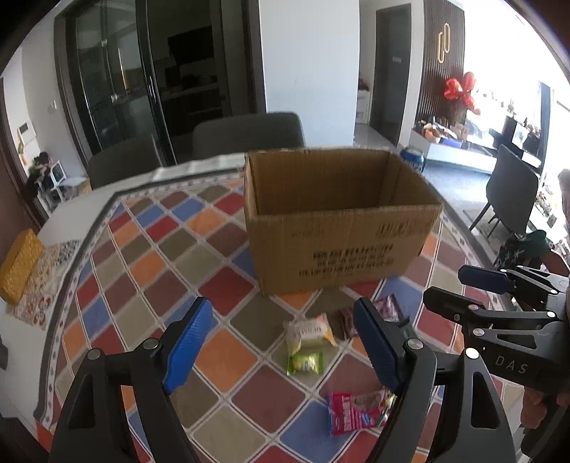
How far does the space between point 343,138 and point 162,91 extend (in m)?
2.958

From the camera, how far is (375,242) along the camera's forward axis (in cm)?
23.5

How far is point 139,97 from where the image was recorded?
79.44 inches

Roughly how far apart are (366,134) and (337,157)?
3.007 meters

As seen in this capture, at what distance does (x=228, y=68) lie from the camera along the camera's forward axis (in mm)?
1097

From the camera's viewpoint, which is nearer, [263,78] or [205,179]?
[205,179]

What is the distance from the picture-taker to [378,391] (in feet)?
0.642

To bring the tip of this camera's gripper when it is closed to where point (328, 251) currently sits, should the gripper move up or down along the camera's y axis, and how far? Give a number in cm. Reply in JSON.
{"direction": "up", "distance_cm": 2.4}

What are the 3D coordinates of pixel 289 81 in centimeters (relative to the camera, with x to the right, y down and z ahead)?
(4.0, -95.5, 104.5)

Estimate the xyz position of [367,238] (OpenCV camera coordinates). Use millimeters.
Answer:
(93, -4, 228)

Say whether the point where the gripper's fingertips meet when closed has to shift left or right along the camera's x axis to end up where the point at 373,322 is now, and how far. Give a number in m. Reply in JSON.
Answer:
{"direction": "right", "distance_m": 0.041}

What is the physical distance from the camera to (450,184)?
182.7 centimetres

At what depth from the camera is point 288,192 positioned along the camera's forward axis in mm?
342

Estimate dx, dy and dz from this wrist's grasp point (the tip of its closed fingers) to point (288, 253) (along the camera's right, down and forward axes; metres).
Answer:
(0.007, -0.023, 0.102)

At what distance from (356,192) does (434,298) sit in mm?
262

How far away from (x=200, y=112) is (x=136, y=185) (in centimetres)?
280.0

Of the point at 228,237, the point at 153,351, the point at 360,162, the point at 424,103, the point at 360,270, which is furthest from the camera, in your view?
the point at 424,103

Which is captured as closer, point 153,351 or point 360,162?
point 153,351

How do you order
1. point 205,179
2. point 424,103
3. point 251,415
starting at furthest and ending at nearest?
point 424,103, point 205,179, point 251,415

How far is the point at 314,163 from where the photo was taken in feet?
1.012

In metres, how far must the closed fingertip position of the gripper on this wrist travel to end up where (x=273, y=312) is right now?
0.172

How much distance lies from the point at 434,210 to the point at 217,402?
34.0 cm

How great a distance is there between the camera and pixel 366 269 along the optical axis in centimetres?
27.8

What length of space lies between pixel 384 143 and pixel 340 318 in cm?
294.7

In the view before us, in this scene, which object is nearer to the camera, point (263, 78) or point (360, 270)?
point (360, 270)

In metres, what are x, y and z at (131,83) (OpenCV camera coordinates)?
(-2.179, -2.306, 1.958)

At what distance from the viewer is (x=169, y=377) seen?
58 millimetres
